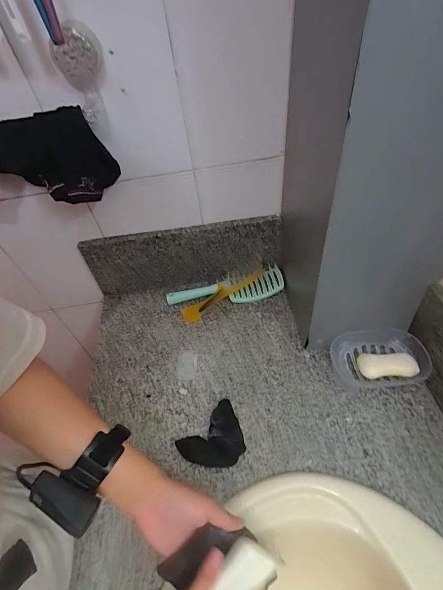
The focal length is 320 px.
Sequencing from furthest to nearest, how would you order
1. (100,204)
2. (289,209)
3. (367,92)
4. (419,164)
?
(289,209) > (100,204) > (419,164) > (367,92)

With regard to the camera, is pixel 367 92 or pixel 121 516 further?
pixel 121 516

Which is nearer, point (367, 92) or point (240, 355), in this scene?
point (367, 92)

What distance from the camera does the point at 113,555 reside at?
42.9 centimetres

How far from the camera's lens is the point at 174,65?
17.60 inches

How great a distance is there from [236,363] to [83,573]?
36.4 centimetres

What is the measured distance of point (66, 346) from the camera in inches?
33.90

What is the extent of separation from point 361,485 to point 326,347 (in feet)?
0.727

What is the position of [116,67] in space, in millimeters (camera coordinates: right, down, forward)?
(-150, -327, 461)

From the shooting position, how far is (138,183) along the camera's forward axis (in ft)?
1.856

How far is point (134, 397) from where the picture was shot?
1.880 ft

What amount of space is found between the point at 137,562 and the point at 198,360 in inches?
11.89

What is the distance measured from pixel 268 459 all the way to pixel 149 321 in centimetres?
35.4

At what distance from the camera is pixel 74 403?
365 mm

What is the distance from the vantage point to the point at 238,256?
0.703 m

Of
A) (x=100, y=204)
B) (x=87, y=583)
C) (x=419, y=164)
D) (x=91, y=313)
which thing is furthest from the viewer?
(x=91, y=313)

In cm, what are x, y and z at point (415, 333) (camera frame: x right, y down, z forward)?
(33.5, 6.7, 55.4)

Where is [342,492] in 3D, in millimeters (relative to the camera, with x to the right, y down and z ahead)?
(169, 276, 447)

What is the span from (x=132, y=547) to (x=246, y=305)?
1.456ft

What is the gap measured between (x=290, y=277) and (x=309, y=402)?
0.293 meters

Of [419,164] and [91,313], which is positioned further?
[91,313]

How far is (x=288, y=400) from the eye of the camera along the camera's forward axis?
0.549m

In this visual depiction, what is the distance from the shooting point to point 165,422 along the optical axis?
0.540 m
